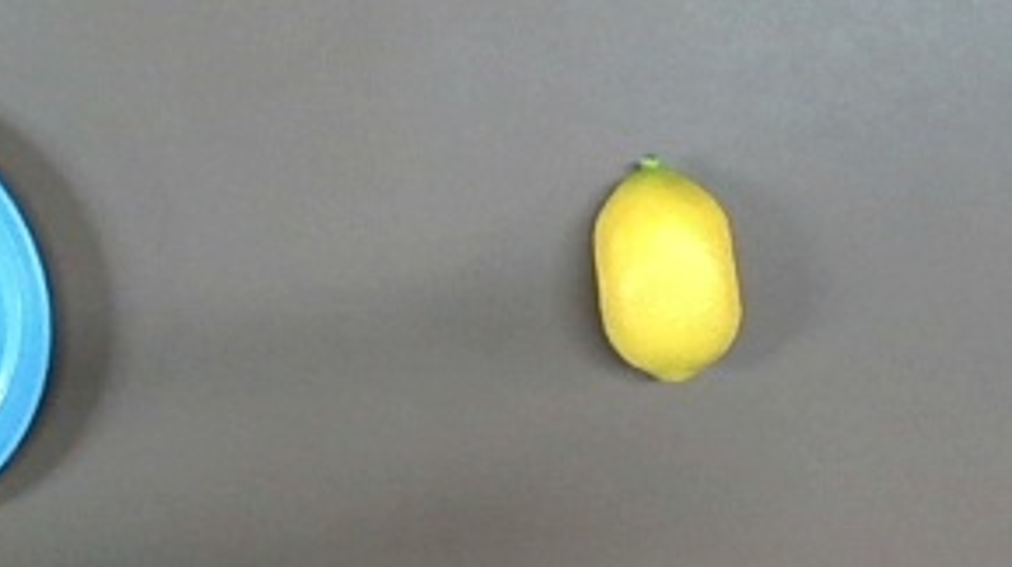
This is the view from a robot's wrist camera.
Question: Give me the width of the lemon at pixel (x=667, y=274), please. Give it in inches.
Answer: roughly 2in

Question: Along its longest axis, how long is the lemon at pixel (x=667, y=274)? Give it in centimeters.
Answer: Around 9cm, longest side.

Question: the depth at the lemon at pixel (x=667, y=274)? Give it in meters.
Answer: Roughly 0.54m from the viewpoint.

